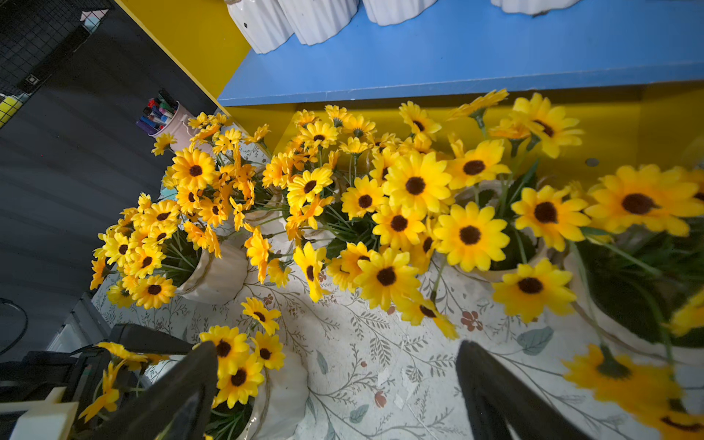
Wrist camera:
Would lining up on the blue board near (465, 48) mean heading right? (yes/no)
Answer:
yes
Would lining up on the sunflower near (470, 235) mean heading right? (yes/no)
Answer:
yes
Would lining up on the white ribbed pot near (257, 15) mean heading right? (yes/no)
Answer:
no
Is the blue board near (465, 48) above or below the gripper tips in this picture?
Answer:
above
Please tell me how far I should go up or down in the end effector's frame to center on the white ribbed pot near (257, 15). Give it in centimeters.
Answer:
up: 16.6
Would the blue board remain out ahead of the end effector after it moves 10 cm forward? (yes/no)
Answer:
yes
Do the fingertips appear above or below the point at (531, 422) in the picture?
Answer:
above
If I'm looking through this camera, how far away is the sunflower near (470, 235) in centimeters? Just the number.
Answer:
15.4
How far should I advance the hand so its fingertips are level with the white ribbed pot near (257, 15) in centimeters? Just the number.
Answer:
35.8
